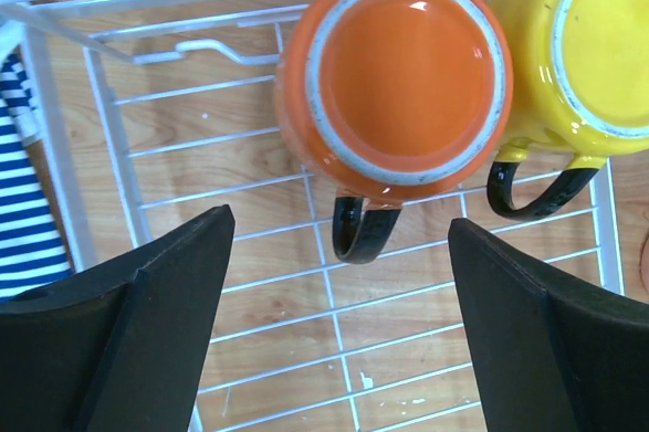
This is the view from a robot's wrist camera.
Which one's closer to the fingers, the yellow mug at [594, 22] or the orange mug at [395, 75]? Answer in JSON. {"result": "orange mug"}
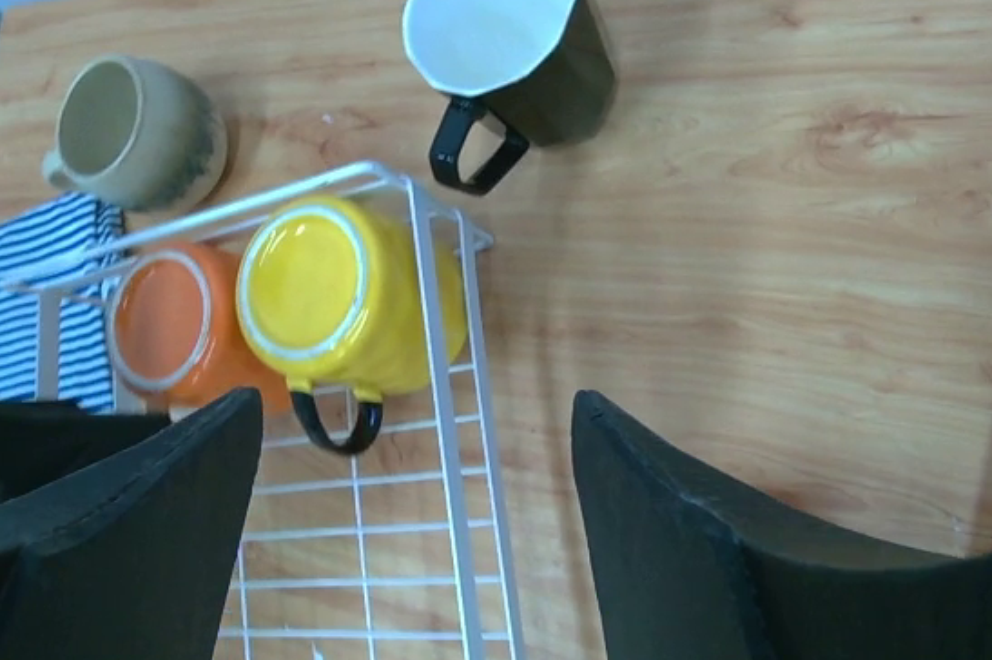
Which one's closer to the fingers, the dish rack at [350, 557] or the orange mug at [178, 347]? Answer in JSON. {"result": "orange mug"}
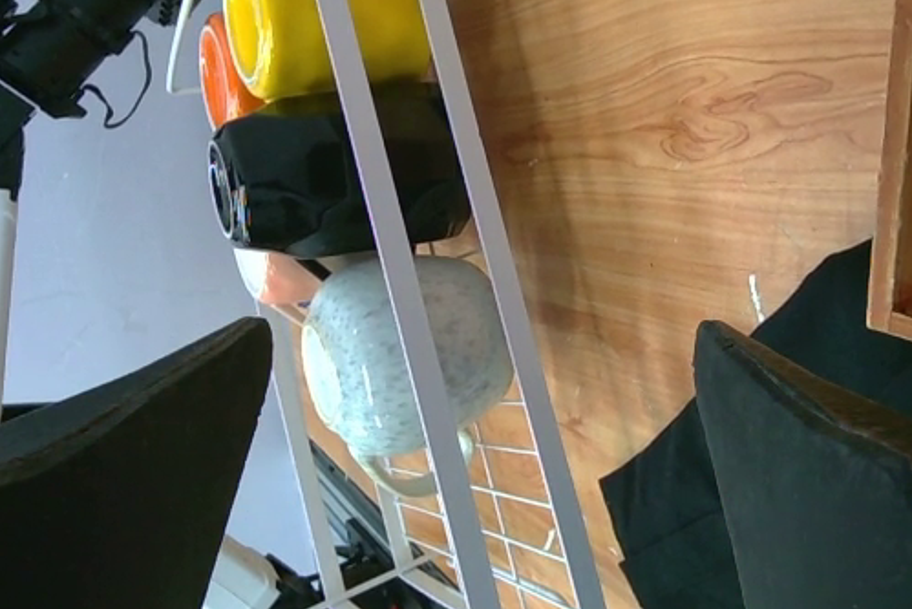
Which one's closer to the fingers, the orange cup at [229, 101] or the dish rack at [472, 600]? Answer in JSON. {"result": "dish rack"}
